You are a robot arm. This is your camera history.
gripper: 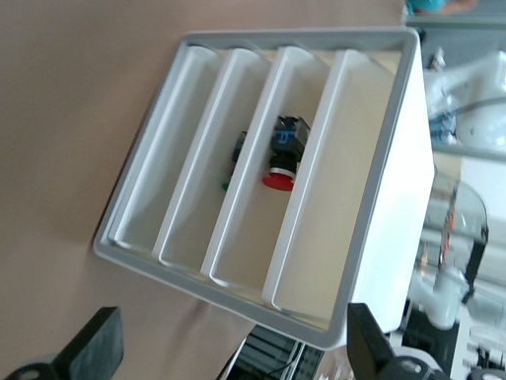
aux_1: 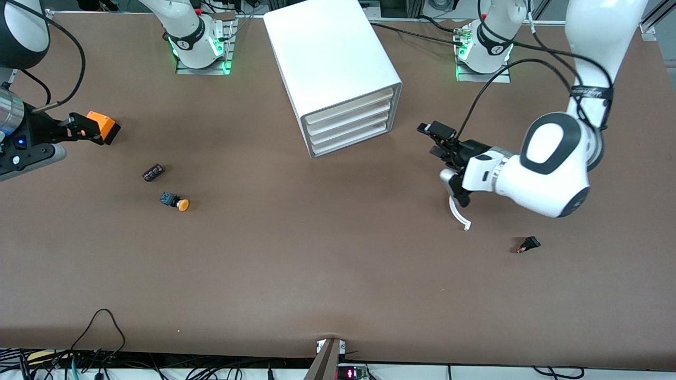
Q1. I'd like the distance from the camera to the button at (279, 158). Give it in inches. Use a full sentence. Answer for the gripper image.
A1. The distance from the camera to the button at (279, 158) comes out to 16.4 inches.

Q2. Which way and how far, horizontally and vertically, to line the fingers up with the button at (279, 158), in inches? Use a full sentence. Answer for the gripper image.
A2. To point right at the button at (279, 158), I need to shift 1.2 inches right and 2.0 inches up.

